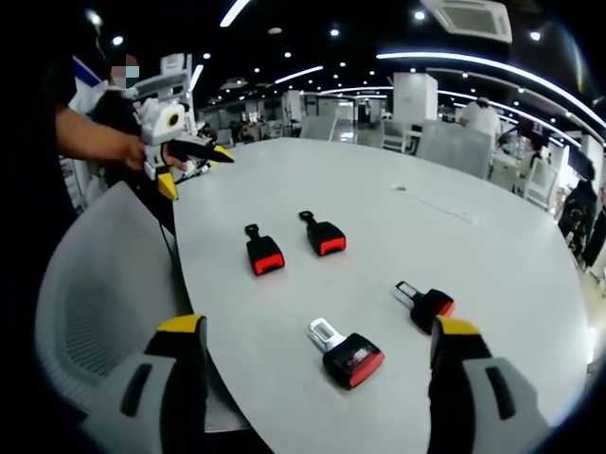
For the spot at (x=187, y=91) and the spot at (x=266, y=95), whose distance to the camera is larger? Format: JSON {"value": "spot at (x=266, y=95)"}
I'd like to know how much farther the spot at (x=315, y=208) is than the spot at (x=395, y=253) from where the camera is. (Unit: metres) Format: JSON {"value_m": 0.16}
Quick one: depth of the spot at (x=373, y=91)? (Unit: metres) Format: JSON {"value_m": 5.04}
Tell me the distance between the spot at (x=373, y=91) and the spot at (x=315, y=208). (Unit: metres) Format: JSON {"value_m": 6.72}
